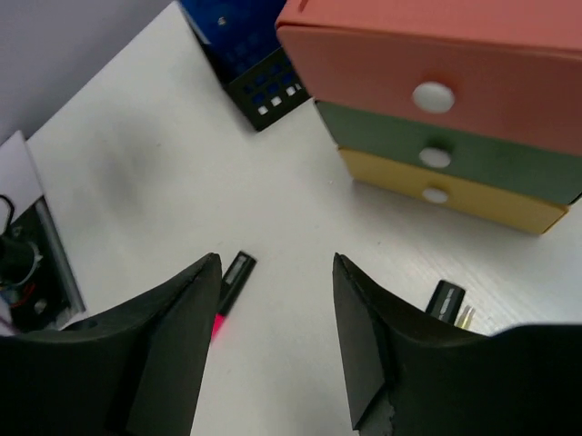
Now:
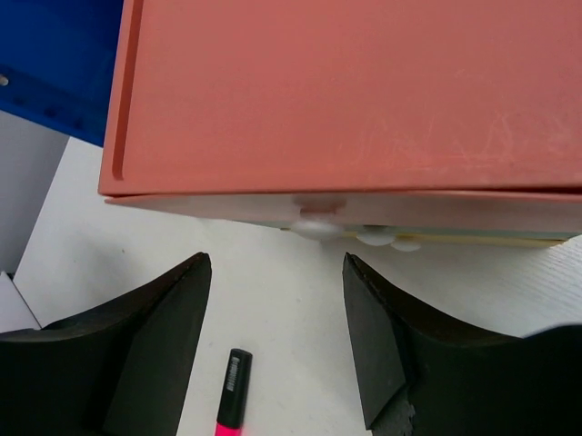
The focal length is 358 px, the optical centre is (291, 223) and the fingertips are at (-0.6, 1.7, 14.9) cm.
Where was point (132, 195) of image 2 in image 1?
[309, 25]
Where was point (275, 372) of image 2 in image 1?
[274, 280]
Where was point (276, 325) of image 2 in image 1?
[289, 241]
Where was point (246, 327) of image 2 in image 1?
[259, 235]
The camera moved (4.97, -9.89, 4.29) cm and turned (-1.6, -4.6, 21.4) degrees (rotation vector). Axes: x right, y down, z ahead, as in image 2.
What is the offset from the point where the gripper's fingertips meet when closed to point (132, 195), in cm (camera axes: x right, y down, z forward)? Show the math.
Same point in image 1: (309, 25)
Lens distortion: small
With the camera's turn undone = (309, 25) rotated by (1.6, 4.6, -21.4) degrees = (261, 14)
Disparity in y = 14 - 195 = -181 px
Pixels from centre = 14 - 223 = -209 px
Depth = (focal length * move down - pixels from centre * move ahead) / disparity = (358 * (-9.89) - (-209) * 4.29) / (-181) = (-3540.62 - (-896.61)) / (-181) = -2644.01 / (-181) = 14.6 cm
Right of the camera = (x - centre x) * depth / focal length = (132 - 291) * 14.6 / 358 = -6.5 cm
Down from the camera = (y - centre y) * depth / focal length = (195 - 223) * 14.6 / 358 = -1.1 cm
From the fingertips = (right, down, depth) - fingertips = (-6.5, -1.1, 14.6) - (-0.6, 1.7, 14.9) = (-5.9, -2.8, -0.3) cm
If I closed now, would that point be between the fingertips? no
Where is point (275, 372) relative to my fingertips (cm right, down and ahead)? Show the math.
Same point in image 1: (274, 280)
Lens distortion: small
With the camera's turn undone = (274, 280) rotated by (1.6, 4.6, -21.4) degrees = (322, 267)
Disparity in y = 267 - 372 = -105 px
Pixels from centre = 267 - 223 = 44 px
Depth = (focal length * move down - pixels from centre * move ahead) / disparity = (358 * (-9.89) - 44 * 4.29) / (-105) = (-3540.62 - 188.76) / (-105) = -3729.38 / (-105) = 35.5 cm
Right of the camera ≈ -1.5 cm
Down from the camera ≈ 15.0 cm
From the fingertips = (right, down, depth) - fingertips = (-1.5, 15.0, 35.5) - (-0.6, 1.7, 14.9) = (-0.9, 13.3, 20.6) cm
If I closed now, would that point be between the fingertips? no
